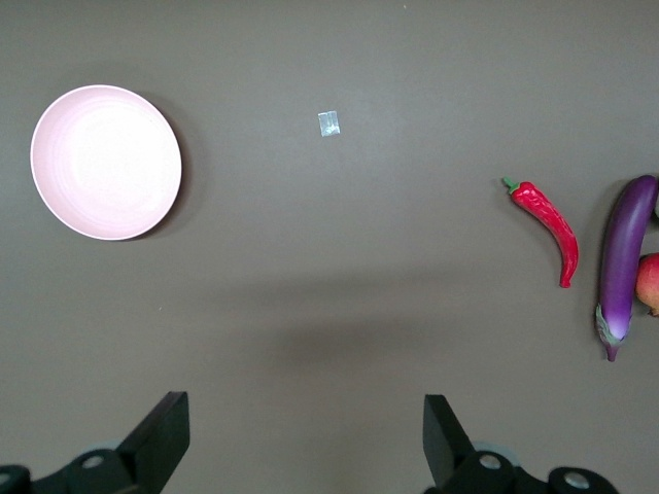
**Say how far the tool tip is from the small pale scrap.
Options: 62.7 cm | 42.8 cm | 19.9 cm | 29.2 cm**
42.8 cm

